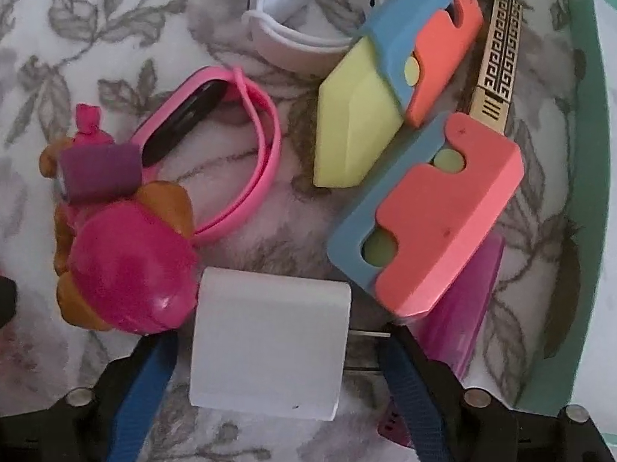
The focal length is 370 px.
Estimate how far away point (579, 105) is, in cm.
12.5
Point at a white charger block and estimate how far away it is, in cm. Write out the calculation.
Location: (269, 338)
Edges: (194, 336), (344, 353)
Apparent span = sqrt((344 - 194)**2 + (353 - 336)**2) = 151 px
Real span ~ 4.1 cm
Distance from the camera = focal length * real span / apparent span = 370 * 4.1 / 151 = 10.0 cm
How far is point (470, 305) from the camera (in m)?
0.110
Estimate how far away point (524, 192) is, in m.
0.126
